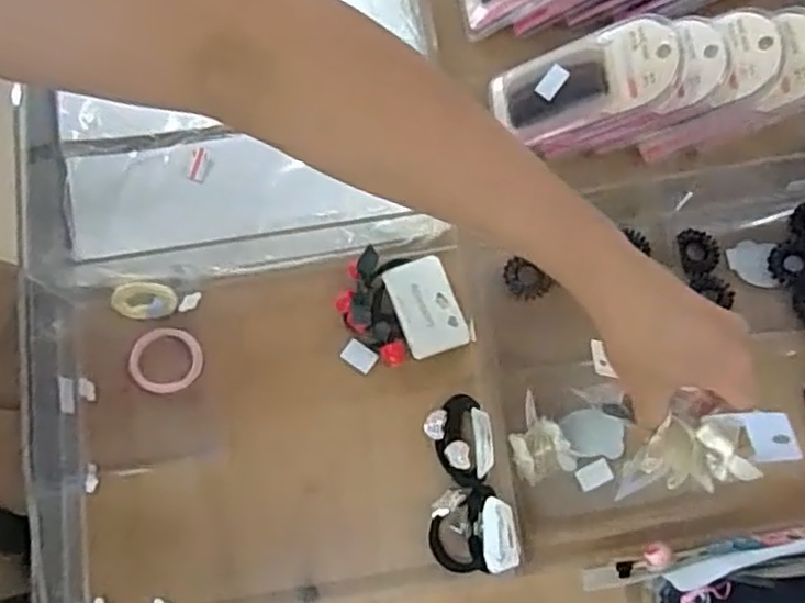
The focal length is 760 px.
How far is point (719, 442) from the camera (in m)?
0.410
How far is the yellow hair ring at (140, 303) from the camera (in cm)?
53.6
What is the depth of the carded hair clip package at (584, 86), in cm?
54.1
